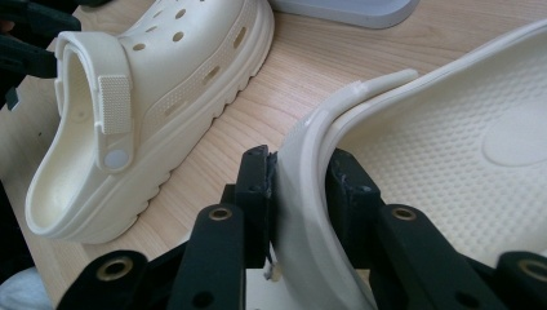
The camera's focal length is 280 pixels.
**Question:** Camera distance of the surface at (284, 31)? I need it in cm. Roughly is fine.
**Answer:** I'd say 24 centimetres.

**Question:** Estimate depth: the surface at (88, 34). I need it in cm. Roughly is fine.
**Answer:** 17 centimetres, roughly.

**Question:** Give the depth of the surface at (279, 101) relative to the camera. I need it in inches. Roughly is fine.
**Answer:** Somewhere near 9 inches.

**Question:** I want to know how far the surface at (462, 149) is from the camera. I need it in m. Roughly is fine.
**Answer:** About 0.15 metres.

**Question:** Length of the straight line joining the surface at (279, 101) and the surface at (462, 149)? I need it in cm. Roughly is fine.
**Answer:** Approximately 13 centimetres.

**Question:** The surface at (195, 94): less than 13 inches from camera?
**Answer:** Yes

